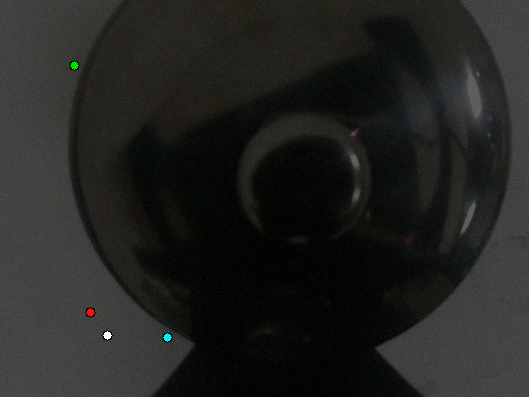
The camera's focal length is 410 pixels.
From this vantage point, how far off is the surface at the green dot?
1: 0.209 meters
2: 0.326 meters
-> 1
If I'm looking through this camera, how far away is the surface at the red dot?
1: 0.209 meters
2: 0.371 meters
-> 1
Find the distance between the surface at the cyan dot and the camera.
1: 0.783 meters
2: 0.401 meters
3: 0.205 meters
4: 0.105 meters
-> 3
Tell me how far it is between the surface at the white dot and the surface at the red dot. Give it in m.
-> 0.015 meters
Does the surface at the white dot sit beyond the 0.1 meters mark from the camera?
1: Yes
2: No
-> 1
